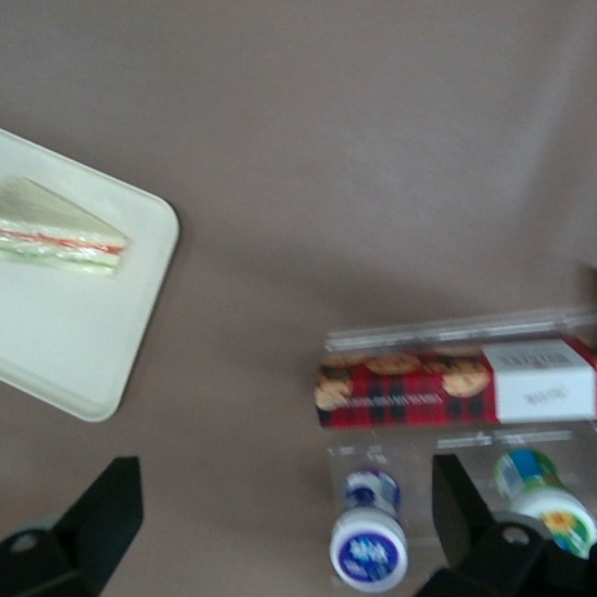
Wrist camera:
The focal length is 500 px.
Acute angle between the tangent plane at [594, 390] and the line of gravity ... 88 degrees
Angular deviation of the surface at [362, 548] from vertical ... 88 degrees
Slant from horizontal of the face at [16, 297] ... 0 degrees
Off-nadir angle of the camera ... 14 degrees
